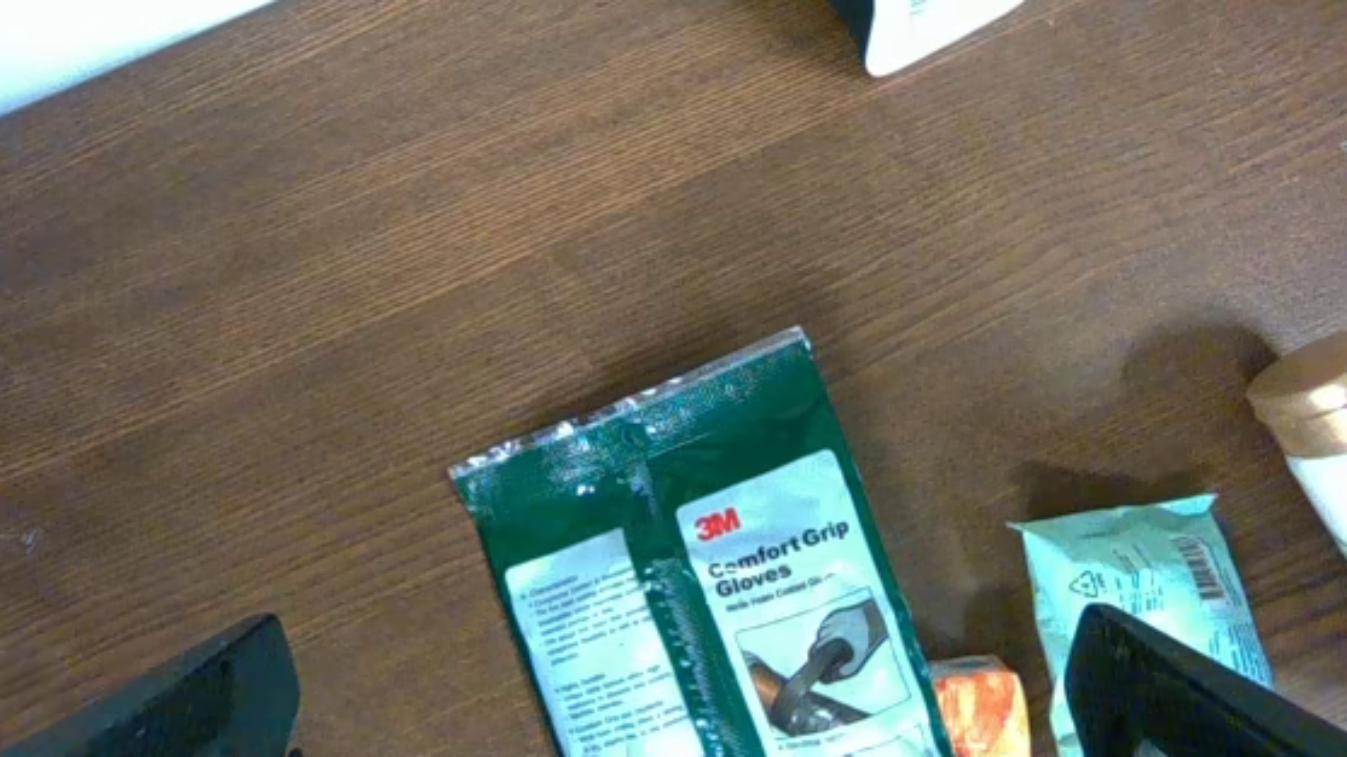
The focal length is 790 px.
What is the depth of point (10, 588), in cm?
29.8
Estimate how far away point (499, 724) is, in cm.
29.2
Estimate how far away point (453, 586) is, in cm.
29.9
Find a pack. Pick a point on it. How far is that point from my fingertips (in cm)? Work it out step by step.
Where the fingertips would meet: at (678, 654), depth ≈ 9.5 cm
Pack: at (714, 630), depth ≈ 27.1 cm
Forward = object depth − fingertip depth = 27.1 − 9.5 = 17.6 cm
Right of the fingertips ≈ 1.1 cm
Down from the fingertips ≈ 5.4 cm
Straight-line distance = √(forward² + right² + down²) = √(17.6² + 1.1² + 5.4²) = 18.4 cm
